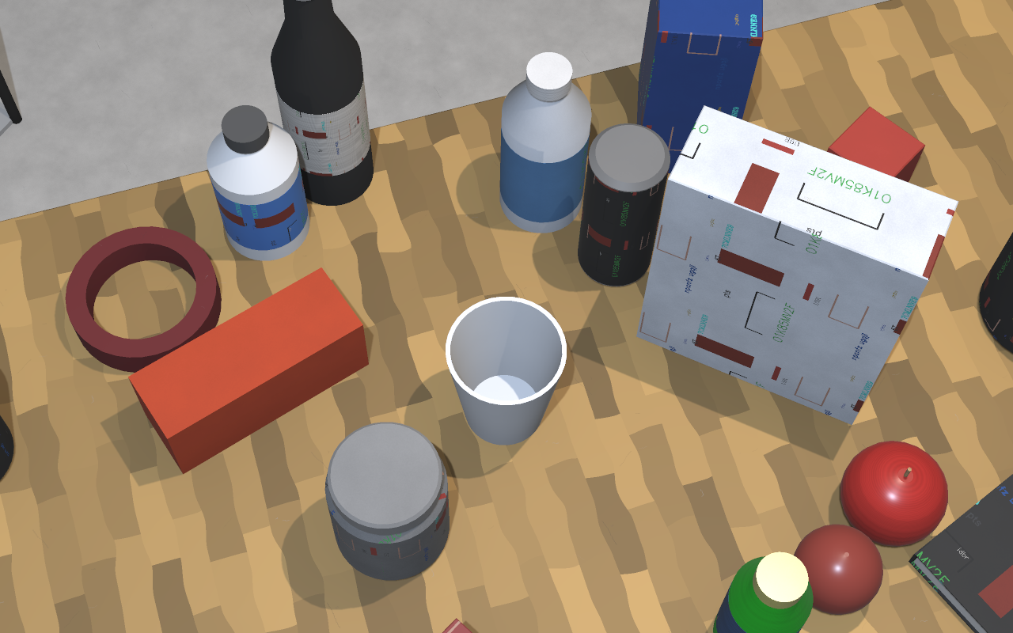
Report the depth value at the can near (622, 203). about 1.001m
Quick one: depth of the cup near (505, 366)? about 1.056m
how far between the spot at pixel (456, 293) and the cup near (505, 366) about 0.075m
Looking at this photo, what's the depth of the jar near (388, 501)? about 0.922m
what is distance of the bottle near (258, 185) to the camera about 1.028m
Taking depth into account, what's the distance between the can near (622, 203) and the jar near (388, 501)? about 0.248m
